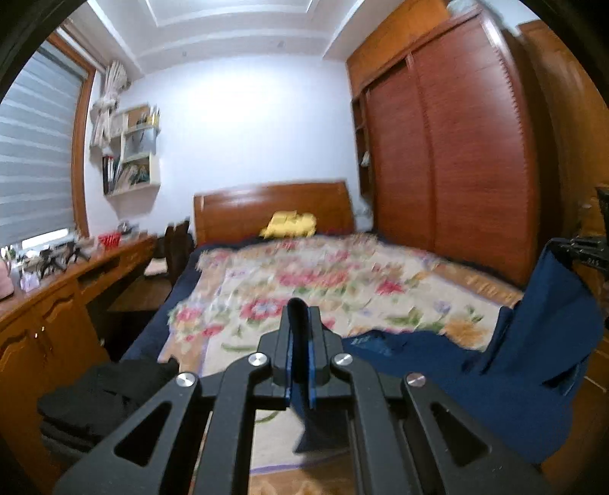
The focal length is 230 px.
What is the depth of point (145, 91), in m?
1.589
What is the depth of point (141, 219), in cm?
189.0
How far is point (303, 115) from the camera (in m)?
2.074
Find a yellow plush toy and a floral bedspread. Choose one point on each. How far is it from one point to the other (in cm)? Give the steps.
Yellow plush toy: pixel (286, 224), depth ≈ 193.2 cm
Floral bedspread: pixel (364, 284), depth ≈ 105.4 cm
Offset across the image ≈ 57.1 cm
Depth offset = 193.2 - 105.4 = 87.8 cm
Total distance = √(offset across the image² + depth offset²) = √(57.1² + 87.8²) = 104.7 cm
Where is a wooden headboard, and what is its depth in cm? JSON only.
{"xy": [227, 215], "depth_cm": 200.5}
